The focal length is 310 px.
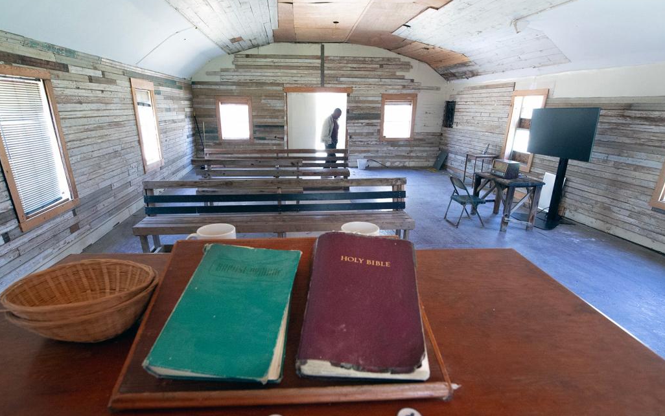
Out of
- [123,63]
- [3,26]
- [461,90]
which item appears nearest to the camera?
[3,26]

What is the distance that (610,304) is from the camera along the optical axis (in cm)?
299

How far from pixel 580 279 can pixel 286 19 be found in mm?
6341

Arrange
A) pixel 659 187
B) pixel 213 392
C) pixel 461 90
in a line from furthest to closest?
1. pixel 461 90
2. pixel 659 187
3. pixel 213 392

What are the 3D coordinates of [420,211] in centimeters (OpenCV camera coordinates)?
(155, 6, 547)

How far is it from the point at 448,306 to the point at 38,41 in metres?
4.45

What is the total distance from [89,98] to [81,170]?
0.95 metres

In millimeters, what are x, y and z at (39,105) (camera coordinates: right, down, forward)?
(-3007, -1057, 3161)

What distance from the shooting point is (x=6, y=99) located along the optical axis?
2745 millimetres

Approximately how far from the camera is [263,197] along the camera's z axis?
127 inches

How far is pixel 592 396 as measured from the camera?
0.58 meters

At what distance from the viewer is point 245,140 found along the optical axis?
879 centimetres

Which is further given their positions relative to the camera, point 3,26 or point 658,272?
point 658,272

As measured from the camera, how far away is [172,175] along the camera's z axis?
6.89 m

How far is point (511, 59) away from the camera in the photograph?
19.6 feet

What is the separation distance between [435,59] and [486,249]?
8.11 metres

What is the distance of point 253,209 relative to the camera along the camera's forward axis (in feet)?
10.6

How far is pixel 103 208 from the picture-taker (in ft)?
13.6

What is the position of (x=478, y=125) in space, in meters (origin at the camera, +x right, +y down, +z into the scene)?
(3.58, -2.03, 7.71)

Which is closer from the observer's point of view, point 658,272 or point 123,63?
point 658,272

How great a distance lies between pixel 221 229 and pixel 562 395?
108 centimetres

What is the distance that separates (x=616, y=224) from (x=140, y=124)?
24.8 ft

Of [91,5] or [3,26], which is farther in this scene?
[91,5]
